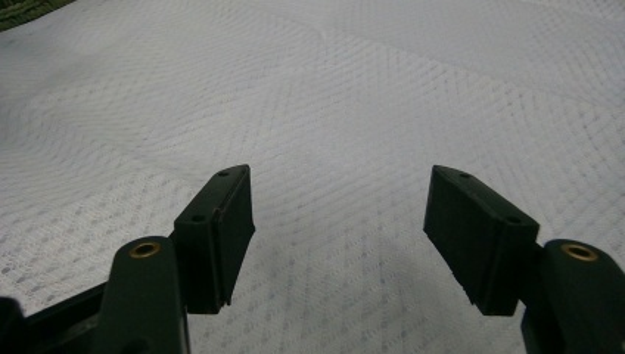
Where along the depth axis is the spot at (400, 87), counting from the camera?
It's 0.184 m away.
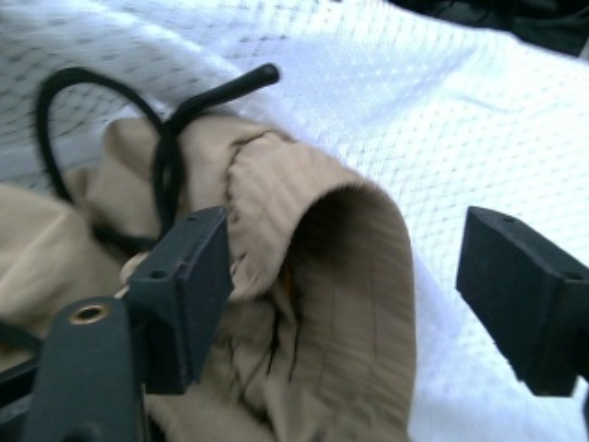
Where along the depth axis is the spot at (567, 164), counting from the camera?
It's 0.245 m away.
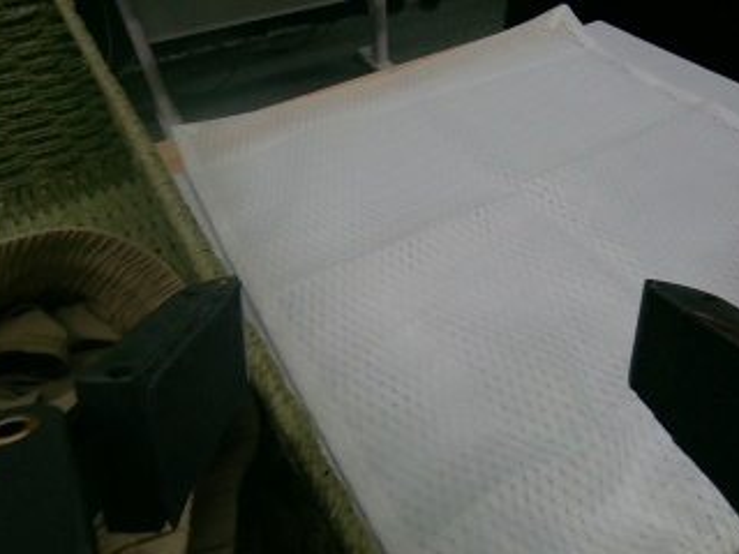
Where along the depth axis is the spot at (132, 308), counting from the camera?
It's 0.241 m away.
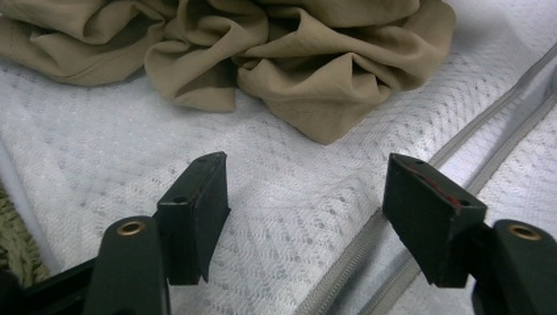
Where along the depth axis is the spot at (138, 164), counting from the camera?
It's 0.113 m away.
